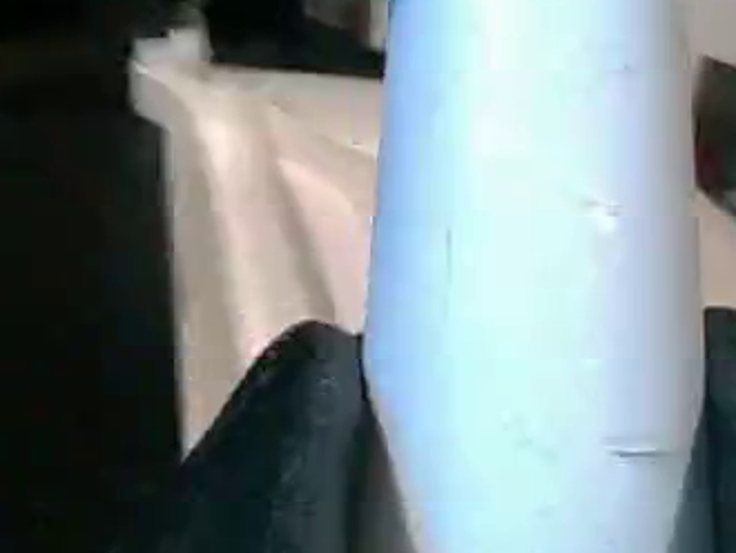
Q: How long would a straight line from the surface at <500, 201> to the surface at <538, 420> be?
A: 2.5 centimeters
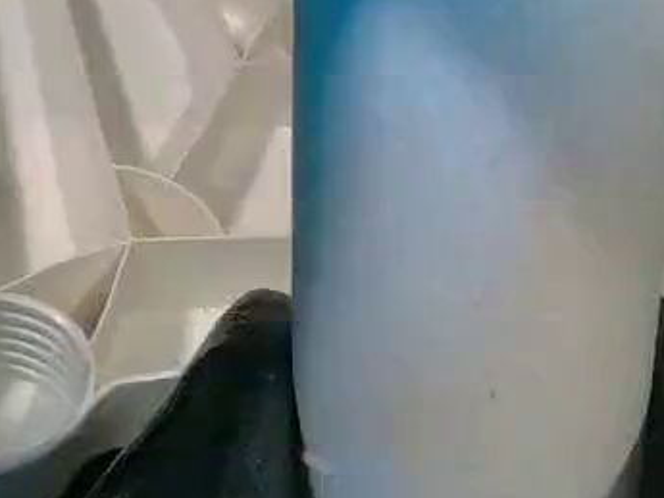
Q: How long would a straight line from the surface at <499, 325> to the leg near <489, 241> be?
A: 0.9 centimeters
